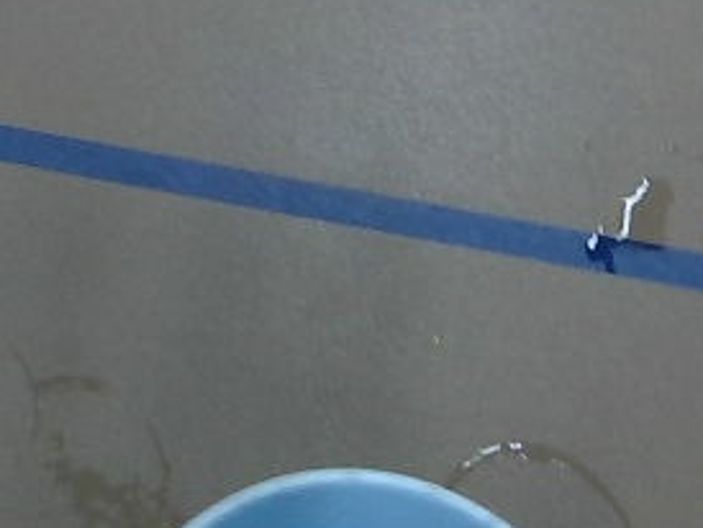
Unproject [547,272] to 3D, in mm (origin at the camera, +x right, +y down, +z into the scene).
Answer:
(42, 2, 262)

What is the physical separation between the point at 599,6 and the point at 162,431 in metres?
0.146

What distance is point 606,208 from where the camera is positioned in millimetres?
268

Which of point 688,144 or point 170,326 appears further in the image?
point 688,144

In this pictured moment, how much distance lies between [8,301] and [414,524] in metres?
0.131

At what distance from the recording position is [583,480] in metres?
0.244

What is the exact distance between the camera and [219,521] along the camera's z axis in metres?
0.148

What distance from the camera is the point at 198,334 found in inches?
9.96

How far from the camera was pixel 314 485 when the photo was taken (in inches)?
5.93

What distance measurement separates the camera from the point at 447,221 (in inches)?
10.47

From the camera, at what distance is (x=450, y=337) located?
0.255 m

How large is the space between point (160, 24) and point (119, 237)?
0.058 m

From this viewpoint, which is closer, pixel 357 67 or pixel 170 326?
pixel 170 326

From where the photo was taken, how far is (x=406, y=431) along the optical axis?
0.809 feet

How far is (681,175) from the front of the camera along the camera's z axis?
27.3cm

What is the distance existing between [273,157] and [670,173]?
0.090m

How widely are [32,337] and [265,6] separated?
0.325 ft

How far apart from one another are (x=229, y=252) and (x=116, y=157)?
0.036m

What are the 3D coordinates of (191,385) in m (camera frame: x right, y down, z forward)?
(-0.034, 0.025, 0.249)

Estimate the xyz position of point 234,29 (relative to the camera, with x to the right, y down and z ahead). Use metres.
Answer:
(-0.028, -0.057, 0.284)
